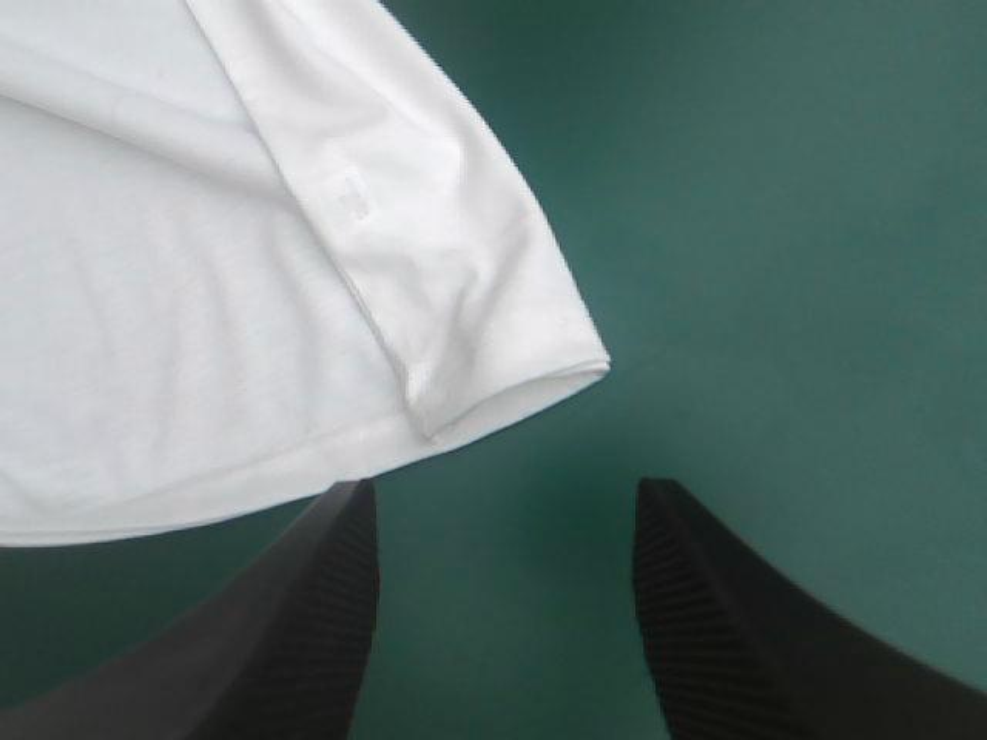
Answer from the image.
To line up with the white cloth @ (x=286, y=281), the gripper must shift left.
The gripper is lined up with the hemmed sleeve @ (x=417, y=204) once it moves 3 cm left and 2 cm up.
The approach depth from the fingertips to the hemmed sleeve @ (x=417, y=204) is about 18 cm.
